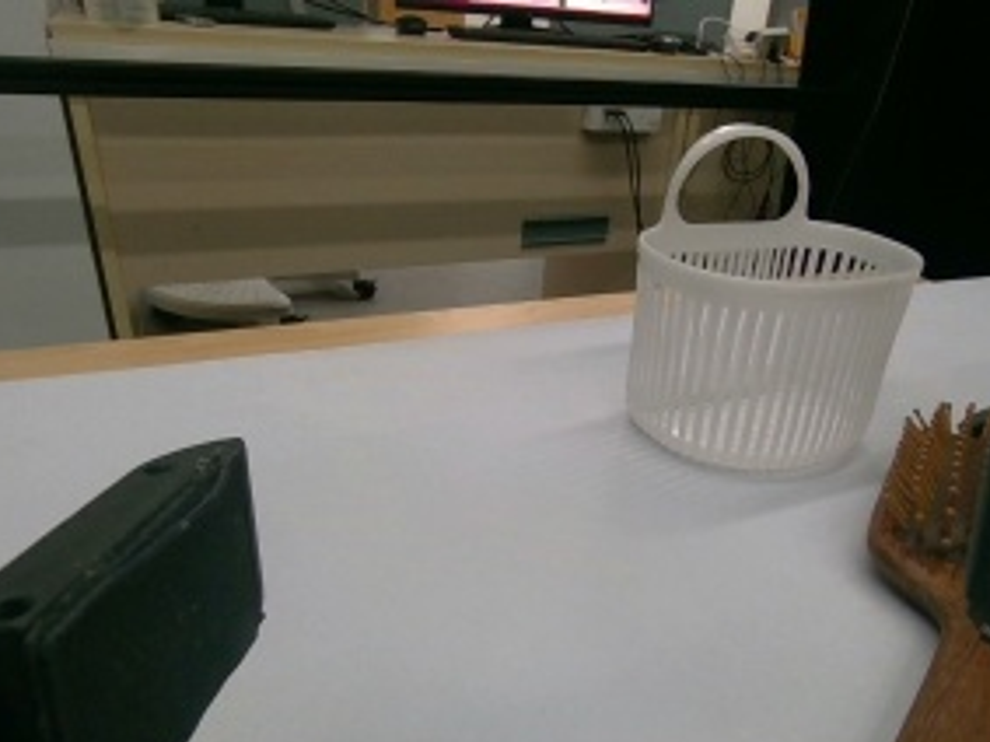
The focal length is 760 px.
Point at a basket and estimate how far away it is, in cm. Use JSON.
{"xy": [771, 341], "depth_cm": 31.5}
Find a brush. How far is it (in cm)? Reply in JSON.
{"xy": [932, 579], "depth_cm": 27.5}
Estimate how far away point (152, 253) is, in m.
1.325
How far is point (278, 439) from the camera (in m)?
0.351
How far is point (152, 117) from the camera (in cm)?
121.7
